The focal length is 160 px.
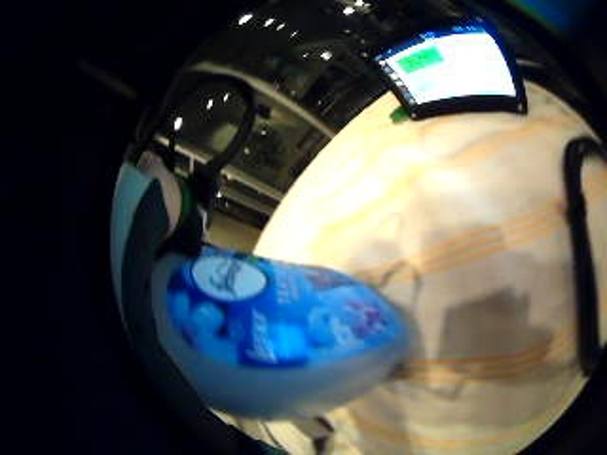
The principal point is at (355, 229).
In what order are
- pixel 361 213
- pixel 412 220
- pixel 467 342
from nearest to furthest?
pixel 467 342
pixel 412 220
pixel 361 213

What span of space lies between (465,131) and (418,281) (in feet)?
0.46

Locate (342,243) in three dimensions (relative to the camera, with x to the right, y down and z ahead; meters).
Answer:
(-0.015, 0.015, 0.168)

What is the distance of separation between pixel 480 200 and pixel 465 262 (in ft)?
0.14

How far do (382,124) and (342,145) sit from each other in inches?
4.20

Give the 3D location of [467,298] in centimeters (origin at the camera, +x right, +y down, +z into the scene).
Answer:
(6.4, 4.0, 6.8)

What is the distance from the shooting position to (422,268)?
0.10m

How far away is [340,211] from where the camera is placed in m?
0.20

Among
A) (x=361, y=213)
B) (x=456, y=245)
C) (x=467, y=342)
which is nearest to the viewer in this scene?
(x=467, y=342)

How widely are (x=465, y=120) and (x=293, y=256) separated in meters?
0.31

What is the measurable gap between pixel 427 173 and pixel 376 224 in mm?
66

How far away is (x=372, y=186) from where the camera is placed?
0.17 m

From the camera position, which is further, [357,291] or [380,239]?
[380,239]

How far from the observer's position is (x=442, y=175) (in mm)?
109

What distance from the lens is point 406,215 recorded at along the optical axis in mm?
123

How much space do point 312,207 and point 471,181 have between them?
0.24 m

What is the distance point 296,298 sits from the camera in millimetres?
63

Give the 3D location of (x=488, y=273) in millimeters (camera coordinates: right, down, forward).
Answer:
(75, 25, 65)

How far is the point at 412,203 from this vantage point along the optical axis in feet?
0.40

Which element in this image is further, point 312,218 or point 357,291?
point 312,218

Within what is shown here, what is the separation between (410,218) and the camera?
0.388 ft

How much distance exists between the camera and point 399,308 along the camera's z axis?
97mm

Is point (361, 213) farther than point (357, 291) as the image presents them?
Yes
